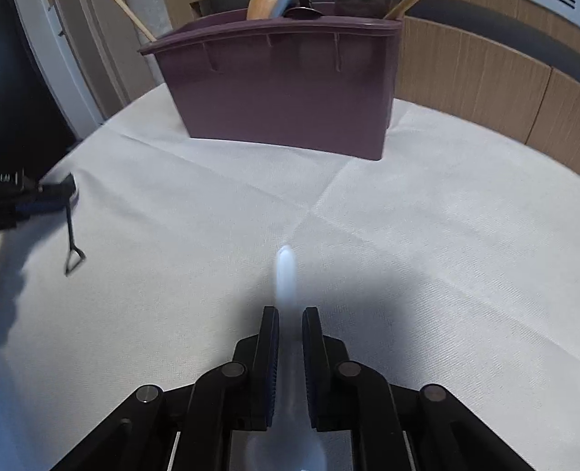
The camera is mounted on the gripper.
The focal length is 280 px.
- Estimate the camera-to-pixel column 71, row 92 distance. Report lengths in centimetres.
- ~106.1 centimetres
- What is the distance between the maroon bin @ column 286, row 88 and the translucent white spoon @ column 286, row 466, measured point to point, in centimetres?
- ~20.8 centimetres
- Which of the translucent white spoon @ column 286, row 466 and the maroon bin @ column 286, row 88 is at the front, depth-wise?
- the translucent white spoon
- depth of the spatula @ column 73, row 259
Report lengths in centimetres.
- ~17.2 centimetres
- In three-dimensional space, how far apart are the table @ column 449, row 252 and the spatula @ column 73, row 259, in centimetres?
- ~26.4 centimetres
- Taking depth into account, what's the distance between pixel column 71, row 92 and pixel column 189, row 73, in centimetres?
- ~161.4 centimetres
